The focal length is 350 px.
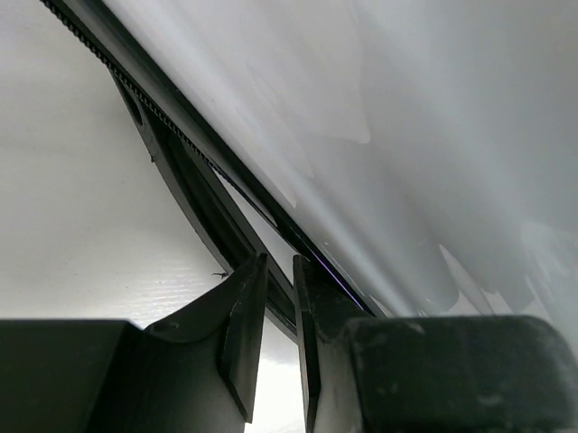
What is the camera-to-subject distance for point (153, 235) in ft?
0.67

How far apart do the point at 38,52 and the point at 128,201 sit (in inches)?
3.39

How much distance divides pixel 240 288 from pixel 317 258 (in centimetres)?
3.1

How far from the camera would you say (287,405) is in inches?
9.65

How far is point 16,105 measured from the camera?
0.17 metres

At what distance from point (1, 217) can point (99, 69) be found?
0.09 m

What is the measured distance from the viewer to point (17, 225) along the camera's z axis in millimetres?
169

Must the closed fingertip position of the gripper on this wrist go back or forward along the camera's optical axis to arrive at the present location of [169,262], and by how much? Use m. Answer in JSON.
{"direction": "forward", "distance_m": 0.058}

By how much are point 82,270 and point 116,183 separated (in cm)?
4.9

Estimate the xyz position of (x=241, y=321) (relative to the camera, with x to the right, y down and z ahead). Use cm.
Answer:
(-1.2, 2.5, 8.7)

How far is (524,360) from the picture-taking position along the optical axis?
1.23 inches

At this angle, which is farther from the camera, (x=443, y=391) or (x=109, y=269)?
(x=109, y=269)

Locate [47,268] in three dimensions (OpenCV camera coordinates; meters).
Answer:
(-0.122, 0.023, 0.175)

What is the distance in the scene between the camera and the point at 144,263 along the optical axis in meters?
0.20

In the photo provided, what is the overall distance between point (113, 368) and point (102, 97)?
0.654ft

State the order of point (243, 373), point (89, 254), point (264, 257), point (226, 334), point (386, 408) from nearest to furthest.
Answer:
point (386, 408)
point (226, 334)
point (243, 373)
point (264, 257)
point (89, 254)

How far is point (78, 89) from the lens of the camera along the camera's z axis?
187mm

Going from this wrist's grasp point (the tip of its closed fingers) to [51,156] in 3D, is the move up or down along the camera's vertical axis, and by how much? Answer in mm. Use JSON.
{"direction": "up", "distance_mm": 50}

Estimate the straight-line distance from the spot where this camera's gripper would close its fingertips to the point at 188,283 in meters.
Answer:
0.09

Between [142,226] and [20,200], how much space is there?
5.8 cm

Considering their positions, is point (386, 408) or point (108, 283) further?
point (108, 283)

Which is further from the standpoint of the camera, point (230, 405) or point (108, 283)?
point (108, 283)

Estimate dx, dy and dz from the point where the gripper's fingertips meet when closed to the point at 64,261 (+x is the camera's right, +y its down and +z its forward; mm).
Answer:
(-110, 4, 29)

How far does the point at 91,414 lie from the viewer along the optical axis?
0.03 meters

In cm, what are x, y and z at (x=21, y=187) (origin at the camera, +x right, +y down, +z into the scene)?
(-13.2, -1.7, 17.1)

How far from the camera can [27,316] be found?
0.17 metres

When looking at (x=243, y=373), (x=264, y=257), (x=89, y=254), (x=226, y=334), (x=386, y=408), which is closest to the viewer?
(x=386, y=408)
